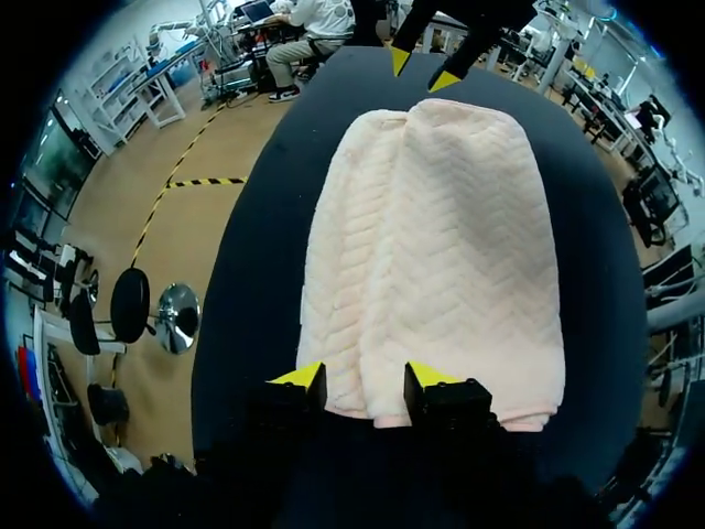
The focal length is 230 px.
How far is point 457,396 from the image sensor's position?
7.1cm

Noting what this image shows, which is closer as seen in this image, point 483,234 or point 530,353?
point 530,353

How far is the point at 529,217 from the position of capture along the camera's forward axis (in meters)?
0.201

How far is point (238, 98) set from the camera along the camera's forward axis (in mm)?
1420

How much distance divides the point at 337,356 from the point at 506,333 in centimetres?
13.9

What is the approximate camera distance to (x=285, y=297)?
177 millimetres

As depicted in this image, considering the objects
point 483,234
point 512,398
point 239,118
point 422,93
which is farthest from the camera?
point 239,118

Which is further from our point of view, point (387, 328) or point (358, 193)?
point (358, 193)

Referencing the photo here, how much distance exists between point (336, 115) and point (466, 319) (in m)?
0.284

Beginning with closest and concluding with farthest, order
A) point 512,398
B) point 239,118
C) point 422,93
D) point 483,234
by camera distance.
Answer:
point 512,398, point 483,234, point 422,93, point 239,118

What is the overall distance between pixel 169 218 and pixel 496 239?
158.6 cm

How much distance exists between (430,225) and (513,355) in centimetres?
13.5

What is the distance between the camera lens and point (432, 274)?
0.184m

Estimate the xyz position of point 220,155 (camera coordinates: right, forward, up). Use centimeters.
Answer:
(-92.6, 118.3, 76.9)

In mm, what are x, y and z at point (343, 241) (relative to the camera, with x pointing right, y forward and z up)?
(-15, 186, 25)

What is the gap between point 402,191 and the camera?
205mm

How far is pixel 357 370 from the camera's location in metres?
0.158

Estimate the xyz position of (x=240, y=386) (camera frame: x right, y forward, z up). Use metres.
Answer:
(-0.096, 0.152, -0.090)

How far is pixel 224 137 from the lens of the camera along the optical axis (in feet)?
4.083

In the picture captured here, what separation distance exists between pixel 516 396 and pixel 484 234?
14.8cm

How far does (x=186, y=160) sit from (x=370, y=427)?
1.903 metres

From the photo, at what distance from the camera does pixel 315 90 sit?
28.1 cm

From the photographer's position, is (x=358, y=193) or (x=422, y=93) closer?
(x=358, y=193)
